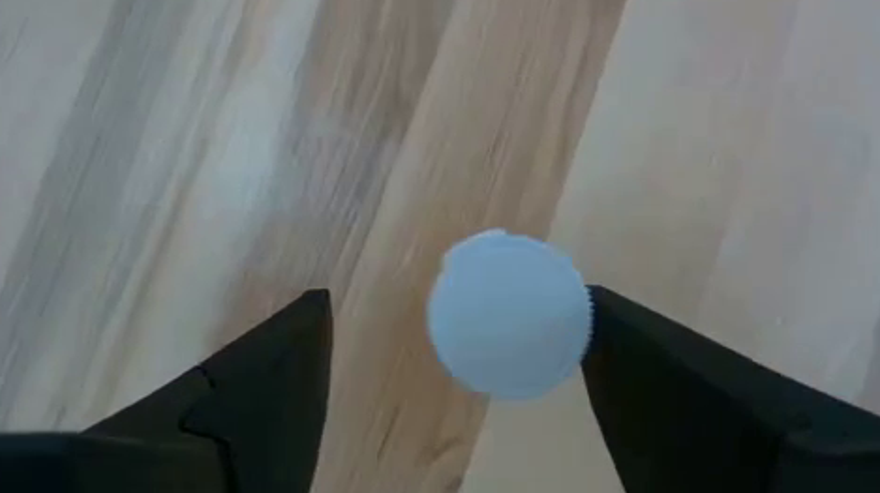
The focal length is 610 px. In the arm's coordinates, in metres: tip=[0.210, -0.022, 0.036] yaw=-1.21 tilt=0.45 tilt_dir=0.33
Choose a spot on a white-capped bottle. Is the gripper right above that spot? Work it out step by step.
White-capped bottle: pixel (509, 313)
Where the gripper would land: (454, 316)
Offset right in the image ≈ 0.008 m
Offset up in the image ≈ 0.001 m
Image right, in the arm's axes = (cos(yaw), sin(yaw)) = (cos(-1.21), sin(-1.21)) = (0.353, -0.936)
Image up, in the arm's axes = (-sin(yaw), cos(yaw)) = (0.936, 0.353)
Move = offset right × image right + offset up × image up = 0.008 × (0.353, -0.936) + 0.001 × (0.936, 0.353) = (0.004, -0.007) m
Goal = tip + move = (0.210, -0.022) + (0.004, -0.007) = (0.214, -0.029) m
Length of the move = √(0.004² + (-0.007)²) = 0.008 m
Lined up (within 0.02 m)? 0.008 < 0.02, so yes
